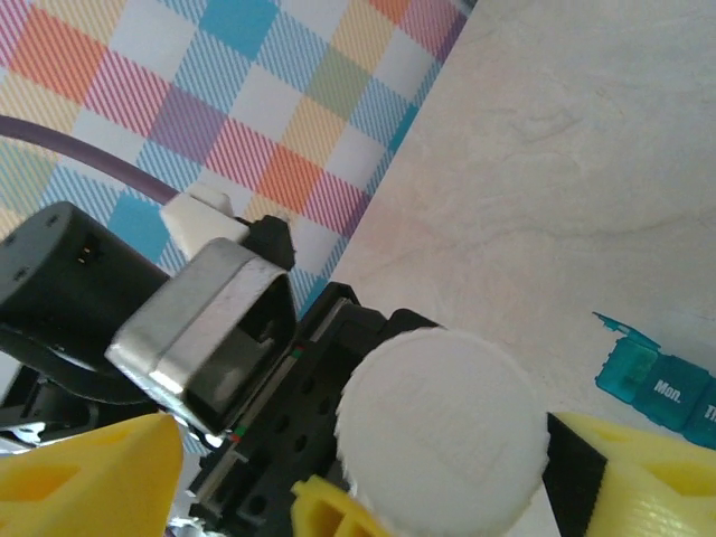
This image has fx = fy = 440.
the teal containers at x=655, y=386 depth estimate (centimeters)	26.1
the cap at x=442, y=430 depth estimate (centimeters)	8.1
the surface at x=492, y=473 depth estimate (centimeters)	7.7
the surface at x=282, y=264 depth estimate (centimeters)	13.9
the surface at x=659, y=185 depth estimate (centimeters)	33.1
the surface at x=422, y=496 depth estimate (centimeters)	7.5
